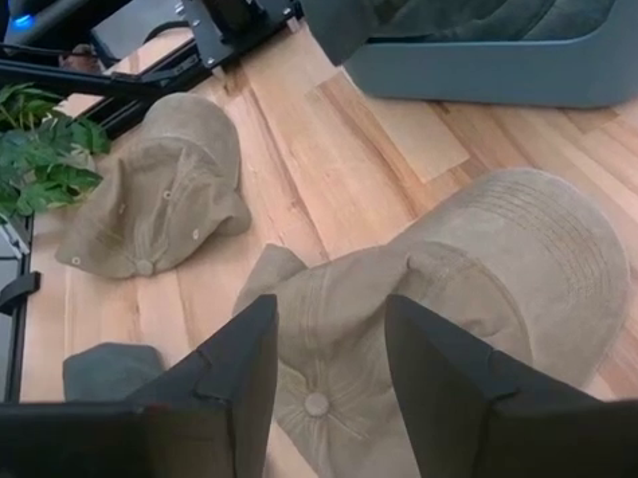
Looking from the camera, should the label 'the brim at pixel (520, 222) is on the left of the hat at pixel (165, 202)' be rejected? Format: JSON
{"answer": "yes"}
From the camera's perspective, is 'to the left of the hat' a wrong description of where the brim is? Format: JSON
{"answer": "yes"}
